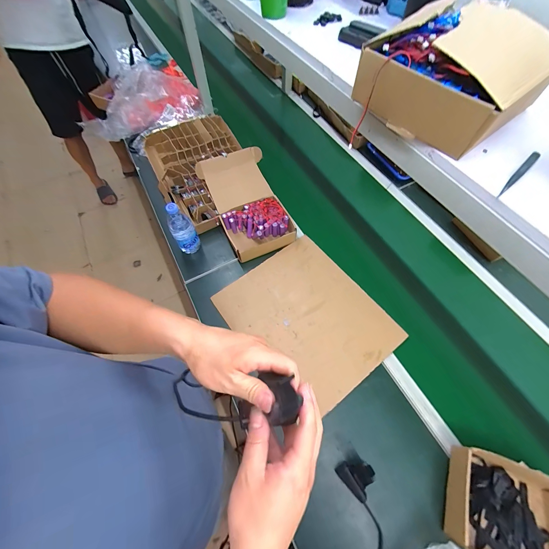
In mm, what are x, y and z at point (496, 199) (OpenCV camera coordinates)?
(280, -95, 321)

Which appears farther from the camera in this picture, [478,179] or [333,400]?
[333,400]

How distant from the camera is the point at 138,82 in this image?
1.030 metres

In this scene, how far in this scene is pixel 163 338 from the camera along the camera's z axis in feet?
0.945

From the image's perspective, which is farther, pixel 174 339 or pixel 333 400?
pixel 333 400

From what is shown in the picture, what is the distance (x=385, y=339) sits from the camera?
2.404 feet

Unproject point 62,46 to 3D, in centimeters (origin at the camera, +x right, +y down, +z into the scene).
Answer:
(-90.1, -96.9, 107.6)

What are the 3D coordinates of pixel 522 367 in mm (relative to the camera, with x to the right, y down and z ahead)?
(981, 369, 1004)

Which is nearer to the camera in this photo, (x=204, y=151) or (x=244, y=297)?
(x=244, y=297)

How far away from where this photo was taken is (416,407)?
2.155 ft

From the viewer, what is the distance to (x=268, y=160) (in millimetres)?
1703

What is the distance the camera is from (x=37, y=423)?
21.7cm

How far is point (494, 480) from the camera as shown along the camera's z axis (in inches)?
22.67

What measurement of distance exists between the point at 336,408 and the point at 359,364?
0.130m

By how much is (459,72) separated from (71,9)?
1.461 meters

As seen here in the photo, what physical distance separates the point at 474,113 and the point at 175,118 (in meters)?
1.115

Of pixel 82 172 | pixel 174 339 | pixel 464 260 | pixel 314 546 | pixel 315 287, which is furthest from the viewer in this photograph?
pixel 82 172

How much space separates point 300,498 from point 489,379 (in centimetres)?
122.6

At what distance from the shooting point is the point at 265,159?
169.7 centimetres

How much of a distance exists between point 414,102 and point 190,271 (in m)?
0.766

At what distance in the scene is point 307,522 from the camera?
567 millimetres

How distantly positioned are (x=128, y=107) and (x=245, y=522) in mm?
1385

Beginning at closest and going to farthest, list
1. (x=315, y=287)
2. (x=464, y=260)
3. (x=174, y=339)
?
(x=174, y=339) < (x=315, y=287) < (x=464, y=260)
